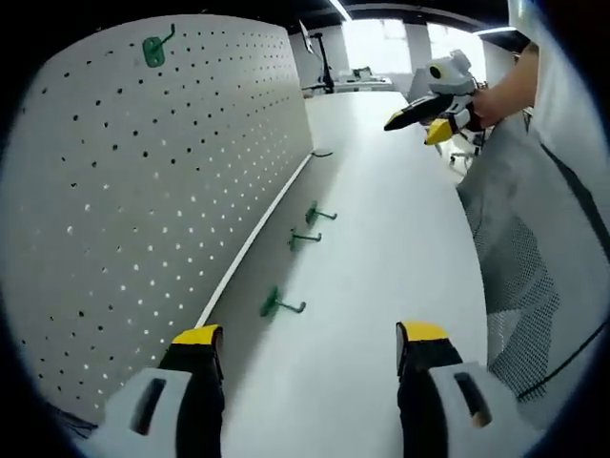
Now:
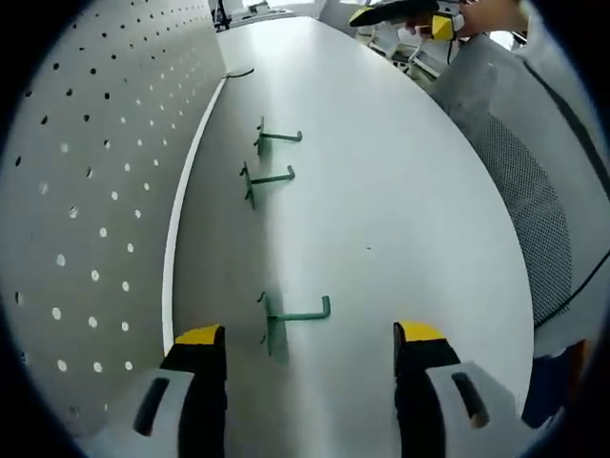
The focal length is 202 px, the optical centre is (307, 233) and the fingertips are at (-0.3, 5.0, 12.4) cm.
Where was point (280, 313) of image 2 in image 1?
[278, 300]
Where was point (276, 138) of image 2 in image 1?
[321, 215]
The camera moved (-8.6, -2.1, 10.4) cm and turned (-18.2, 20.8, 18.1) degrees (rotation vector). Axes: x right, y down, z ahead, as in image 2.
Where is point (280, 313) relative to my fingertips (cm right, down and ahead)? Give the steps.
Match in image 1: (278, 300)
Lens distortion: small
Corrected for the turn = (278, 300) rotated by (18.2, -20.8, -18.1) degrees = (215, 255)
Shift in x = 215 − 280 = -65 px
Pixels from centre = 215 − 307 = -92 px
Depth = (focal length × move right − pixels from centre × move ahead) / shift = (202 × (-8.6) − (-92) × 10.4) / (-65) = (-1737.2 − (-956.8)) / (-65) = -780.4 / (-65) = 12.0 cm
Right of the camera ≈ -1.7 cm
Down from the camera ≈ 5.1 cm
From the fingertips = (right, down, depth) − fingertips = (-1.7, 5.1, 12.0) − (-0.3, 5.0, 12.4) = (-1.4, 0.1, -0.4) cm
Between the fingers? yes
